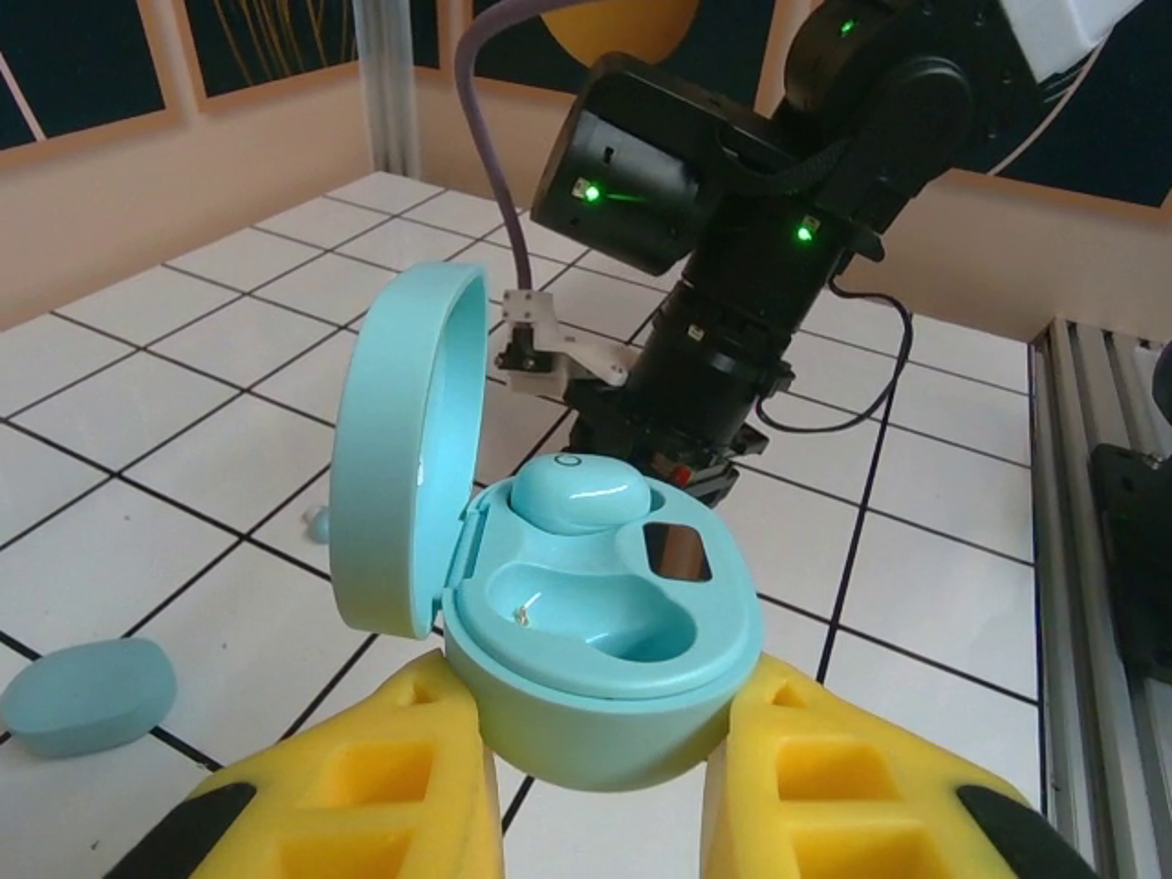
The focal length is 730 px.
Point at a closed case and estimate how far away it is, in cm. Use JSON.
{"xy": [88, 691], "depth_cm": 29.0}
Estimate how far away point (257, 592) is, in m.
0.362
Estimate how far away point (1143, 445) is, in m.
0.518
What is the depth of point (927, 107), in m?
0.232
